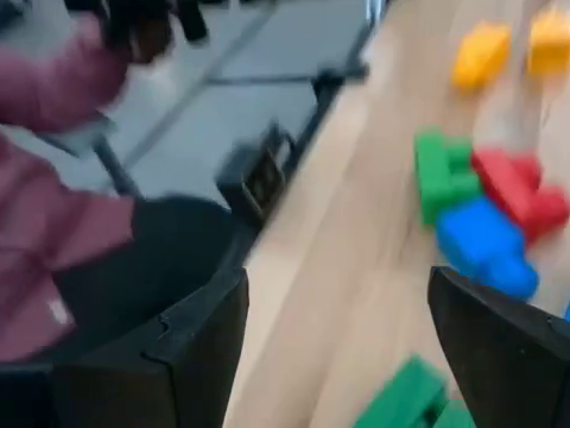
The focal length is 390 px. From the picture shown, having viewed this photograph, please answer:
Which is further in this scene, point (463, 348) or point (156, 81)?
point (156, 81)

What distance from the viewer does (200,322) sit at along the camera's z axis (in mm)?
71

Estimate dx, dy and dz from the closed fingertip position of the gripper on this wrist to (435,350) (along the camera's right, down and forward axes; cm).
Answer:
(6.8, 5.6, 9.9)

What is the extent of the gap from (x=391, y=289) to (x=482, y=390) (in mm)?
165

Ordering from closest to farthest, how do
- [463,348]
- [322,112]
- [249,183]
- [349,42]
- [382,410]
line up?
[463,348]
[382,410]
[249,183]
[322,112]
[349,42]

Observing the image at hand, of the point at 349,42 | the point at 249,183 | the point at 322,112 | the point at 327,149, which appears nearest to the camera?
the point at 249,183

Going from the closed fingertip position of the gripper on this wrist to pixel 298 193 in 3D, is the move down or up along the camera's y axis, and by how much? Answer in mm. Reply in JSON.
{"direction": "up", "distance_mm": 37}

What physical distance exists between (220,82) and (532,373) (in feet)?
7.949

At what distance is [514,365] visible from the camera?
0.067 metres

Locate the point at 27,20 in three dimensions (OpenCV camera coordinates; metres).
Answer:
(-1.741, -1.308, 2.663)

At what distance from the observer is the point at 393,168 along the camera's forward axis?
308 millimetres

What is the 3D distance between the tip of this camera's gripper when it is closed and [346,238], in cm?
17.3

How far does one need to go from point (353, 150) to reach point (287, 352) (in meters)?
0.184

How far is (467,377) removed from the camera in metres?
0.083

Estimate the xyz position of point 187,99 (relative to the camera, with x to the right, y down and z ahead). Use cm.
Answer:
(-58.0, -68.1, 231.0)

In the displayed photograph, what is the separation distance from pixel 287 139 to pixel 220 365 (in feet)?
1.009

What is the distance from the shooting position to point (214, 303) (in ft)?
0.262

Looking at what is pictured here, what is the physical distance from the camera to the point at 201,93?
90.92 inches

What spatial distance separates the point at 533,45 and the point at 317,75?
213 millimetres

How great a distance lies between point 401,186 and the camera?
11.52 inches

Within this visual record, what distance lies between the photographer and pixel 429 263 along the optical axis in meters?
0.243

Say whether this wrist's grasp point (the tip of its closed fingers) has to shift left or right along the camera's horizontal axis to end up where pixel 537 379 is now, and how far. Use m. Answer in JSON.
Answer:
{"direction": "right", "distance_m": 0.027}

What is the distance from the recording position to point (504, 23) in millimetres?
387

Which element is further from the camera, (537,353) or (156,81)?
(156,81)

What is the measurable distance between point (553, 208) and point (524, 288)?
5.4 cm

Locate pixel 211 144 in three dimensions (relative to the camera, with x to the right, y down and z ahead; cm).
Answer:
(-35.6, -34.0, 190.2)
